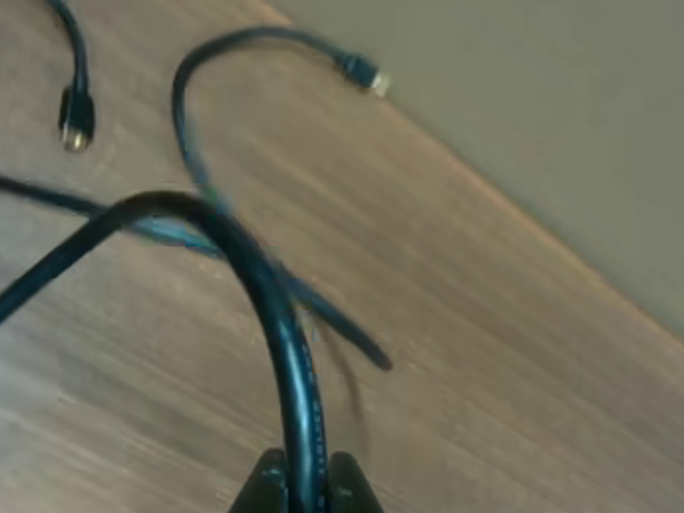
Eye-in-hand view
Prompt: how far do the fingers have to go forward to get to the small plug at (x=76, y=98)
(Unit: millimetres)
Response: Something like 230 mm.

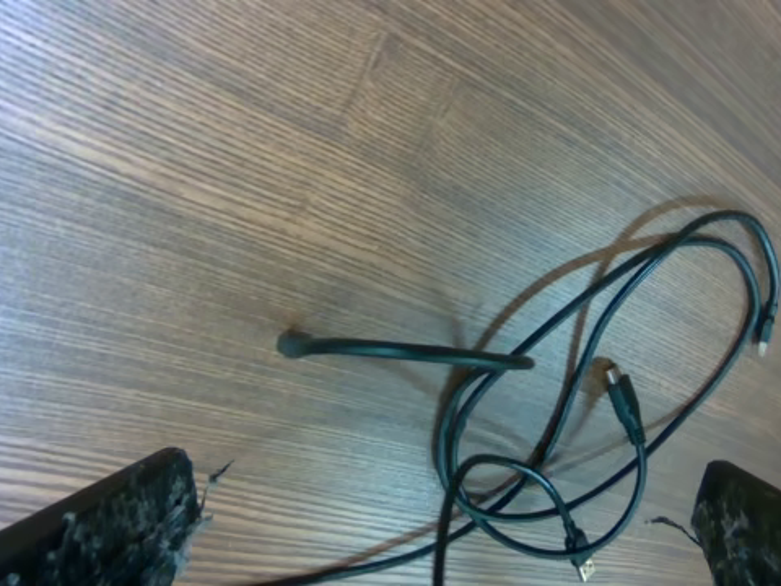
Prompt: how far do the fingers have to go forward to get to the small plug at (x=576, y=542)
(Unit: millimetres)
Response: Something like 186 mm.

